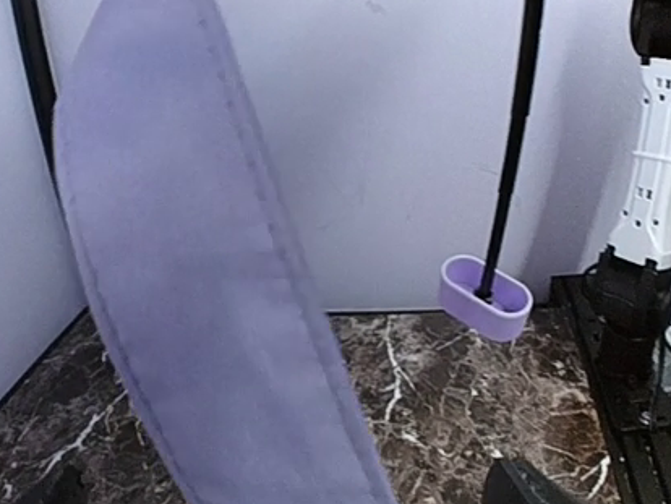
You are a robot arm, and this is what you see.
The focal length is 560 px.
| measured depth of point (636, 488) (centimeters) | 43.2 |
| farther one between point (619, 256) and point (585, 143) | point (585, 143) |
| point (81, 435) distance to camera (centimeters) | 57.1 |
